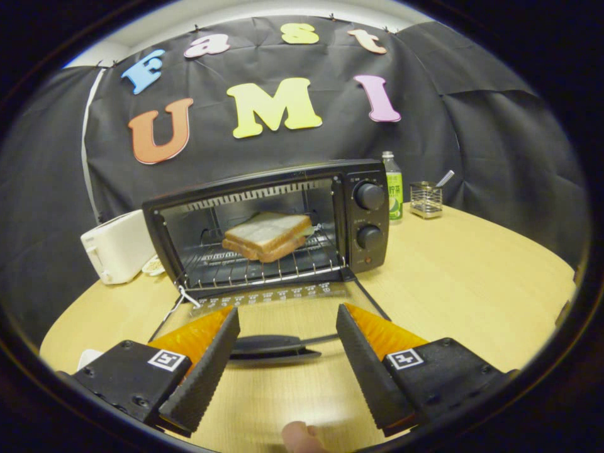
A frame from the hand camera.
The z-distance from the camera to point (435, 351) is 6.1 cm.
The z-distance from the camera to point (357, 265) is 29.4 cm.
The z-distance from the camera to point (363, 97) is 70.9 cm.
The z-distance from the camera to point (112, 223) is 32.9 cm.
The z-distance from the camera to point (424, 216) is 51.1 cm.
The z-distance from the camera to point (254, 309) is 26.5 cm.
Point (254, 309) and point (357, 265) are 16.7 cm apart.
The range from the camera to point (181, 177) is 68.4 cm.
